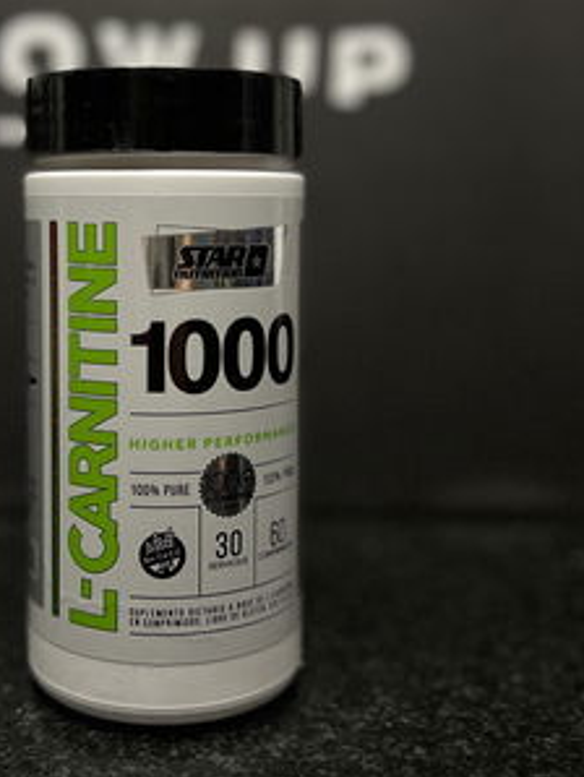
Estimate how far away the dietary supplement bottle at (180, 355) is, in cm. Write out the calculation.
Opposite edges: (163, 67), (163, 725)
Physical size ≈ 15.6 cm
Apparent size = 725 - 67 = 658 px
Focal length ≈ 1040 px
Distance = focal length · physical size / apparent size = 1040 · 15.6 / 658 = 24.7 cm
